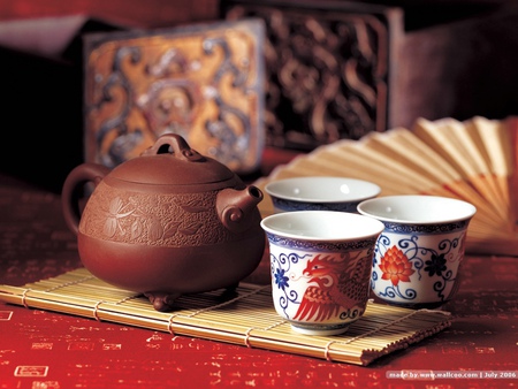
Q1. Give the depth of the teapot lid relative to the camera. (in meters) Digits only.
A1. 0.996

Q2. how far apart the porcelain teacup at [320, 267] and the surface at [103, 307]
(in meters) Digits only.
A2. 0.153

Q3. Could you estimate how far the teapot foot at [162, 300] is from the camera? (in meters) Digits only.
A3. 0.988

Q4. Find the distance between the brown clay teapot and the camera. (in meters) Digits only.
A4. 0.973

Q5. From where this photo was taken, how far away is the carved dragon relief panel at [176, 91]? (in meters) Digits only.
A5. 1.542

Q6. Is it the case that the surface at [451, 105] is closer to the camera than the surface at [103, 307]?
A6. nope

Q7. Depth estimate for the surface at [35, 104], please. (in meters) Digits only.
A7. 1.486

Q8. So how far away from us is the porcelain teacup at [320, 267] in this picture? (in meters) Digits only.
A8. 0.931

